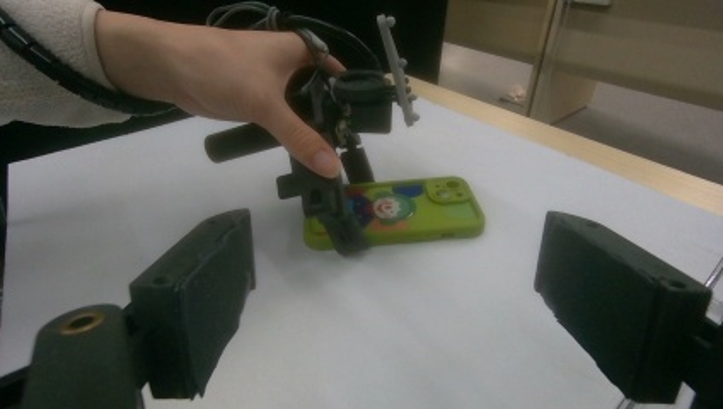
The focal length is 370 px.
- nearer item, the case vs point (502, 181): The case
